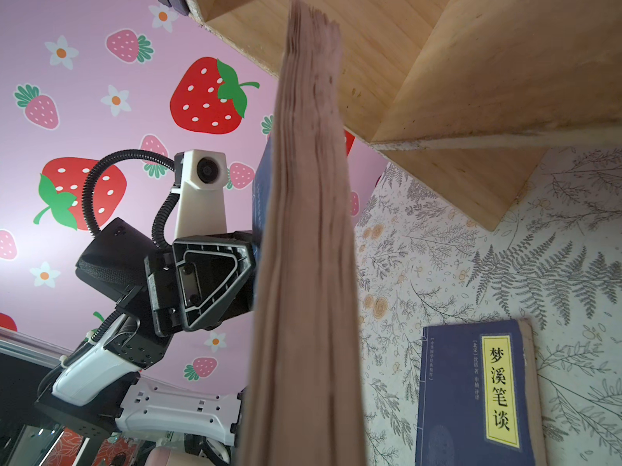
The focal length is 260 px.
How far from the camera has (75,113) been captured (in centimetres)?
57.1

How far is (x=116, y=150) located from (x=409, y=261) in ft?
2.305

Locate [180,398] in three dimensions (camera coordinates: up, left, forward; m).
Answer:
(-0.266, 0.225, 0.443)

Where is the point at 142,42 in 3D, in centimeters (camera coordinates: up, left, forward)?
(41.6, 39.5, 58.1)

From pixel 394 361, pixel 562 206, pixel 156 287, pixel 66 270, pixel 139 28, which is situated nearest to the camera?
pixel 156 287

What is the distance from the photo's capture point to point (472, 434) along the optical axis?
0.279 meters

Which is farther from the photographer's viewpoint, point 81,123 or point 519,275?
point 81,123

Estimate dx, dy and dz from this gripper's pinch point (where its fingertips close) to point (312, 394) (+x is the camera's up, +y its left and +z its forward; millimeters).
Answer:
(16, -6, -38)

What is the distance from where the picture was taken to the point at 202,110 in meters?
0.639

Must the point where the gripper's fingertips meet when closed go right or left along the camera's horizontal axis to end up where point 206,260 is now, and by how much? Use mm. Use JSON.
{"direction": "left", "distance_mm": 73}

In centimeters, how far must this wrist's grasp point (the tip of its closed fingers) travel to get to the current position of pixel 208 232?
16.5

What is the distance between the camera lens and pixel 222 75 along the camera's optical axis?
0.637m

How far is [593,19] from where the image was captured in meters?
0.125

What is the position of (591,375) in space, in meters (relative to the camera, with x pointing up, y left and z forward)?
(-0.113, -0.236, 0.235)

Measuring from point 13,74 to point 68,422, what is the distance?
67.3 cm

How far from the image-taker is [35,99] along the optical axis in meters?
0.548

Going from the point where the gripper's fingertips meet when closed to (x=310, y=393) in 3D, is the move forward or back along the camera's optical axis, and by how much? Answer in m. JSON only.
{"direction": "back", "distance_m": 0.038}

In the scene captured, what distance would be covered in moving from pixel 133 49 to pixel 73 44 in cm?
12.0

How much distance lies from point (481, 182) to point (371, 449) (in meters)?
0.377

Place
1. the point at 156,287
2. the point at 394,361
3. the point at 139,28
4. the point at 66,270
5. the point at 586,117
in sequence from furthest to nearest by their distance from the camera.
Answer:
the point at 66,270
the point at 139,28
the point at 394,361
the point at 156,287
the point at 586,117

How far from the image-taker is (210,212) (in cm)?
22.9

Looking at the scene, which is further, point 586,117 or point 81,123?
point 81,123

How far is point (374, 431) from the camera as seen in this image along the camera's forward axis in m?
0.394

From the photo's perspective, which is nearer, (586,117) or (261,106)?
(586,117)

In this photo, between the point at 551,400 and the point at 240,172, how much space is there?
26.29 inches

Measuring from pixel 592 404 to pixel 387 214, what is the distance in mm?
426

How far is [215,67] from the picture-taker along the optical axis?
24.81 inches
